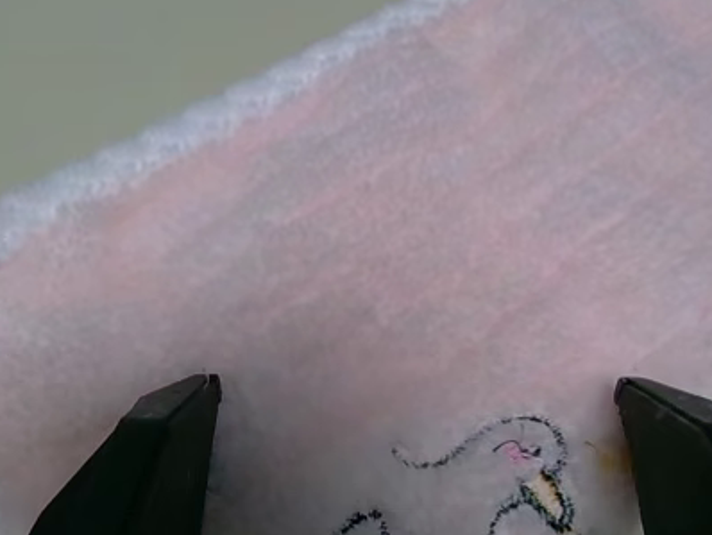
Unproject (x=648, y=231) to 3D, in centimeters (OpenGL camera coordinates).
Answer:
(6.0, 0.7, -14.7)

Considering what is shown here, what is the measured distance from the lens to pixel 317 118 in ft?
0.538

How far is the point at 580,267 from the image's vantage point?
14.1cm

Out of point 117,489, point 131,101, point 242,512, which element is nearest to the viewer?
point 117,489

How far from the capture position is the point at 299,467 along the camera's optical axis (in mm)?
120

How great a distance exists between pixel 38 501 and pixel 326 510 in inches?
1.92

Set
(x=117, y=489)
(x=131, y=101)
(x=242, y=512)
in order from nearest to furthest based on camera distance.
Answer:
(x=117, y=489) < (x=242, y=512) < (x=131, y=101)

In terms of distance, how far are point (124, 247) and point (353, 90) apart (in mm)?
65

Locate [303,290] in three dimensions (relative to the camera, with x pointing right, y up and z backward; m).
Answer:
(-0.010, -0.005, -0.136)

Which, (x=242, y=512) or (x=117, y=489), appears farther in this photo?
(x=242, y=512)

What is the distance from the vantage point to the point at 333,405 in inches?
4.96

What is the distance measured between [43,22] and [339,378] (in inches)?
4.70

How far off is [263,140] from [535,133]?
61 millimetres

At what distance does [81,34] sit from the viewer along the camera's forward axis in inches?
6.95

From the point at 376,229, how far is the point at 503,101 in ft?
0.166

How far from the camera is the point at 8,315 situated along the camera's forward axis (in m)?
0.130

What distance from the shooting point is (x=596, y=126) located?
163mm

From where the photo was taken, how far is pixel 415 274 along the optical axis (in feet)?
0.455

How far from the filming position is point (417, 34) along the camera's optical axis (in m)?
0.182

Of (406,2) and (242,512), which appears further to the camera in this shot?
(406,2)

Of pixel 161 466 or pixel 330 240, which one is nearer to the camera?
pixel 161 466

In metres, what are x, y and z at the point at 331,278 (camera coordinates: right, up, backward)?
(-0.005, -0.002, -0.138)

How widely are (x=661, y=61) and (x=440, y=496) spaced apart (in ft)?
0.406
